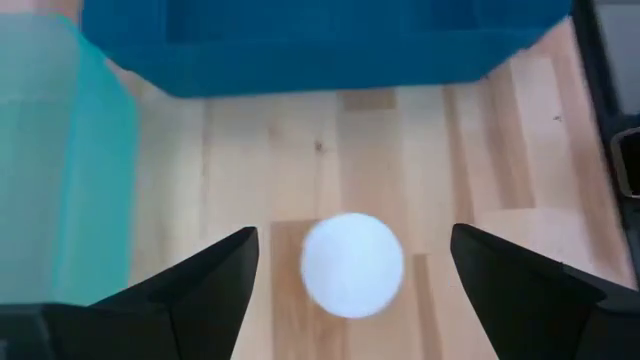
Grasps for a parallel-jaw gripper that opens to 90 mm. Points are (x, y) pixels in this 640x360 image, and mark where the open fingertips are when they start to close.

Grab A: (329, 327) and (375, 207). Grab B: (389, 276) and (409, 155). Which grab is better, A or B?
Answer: A

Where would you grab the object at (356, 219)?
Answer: [[330, 327], [361, 201]]

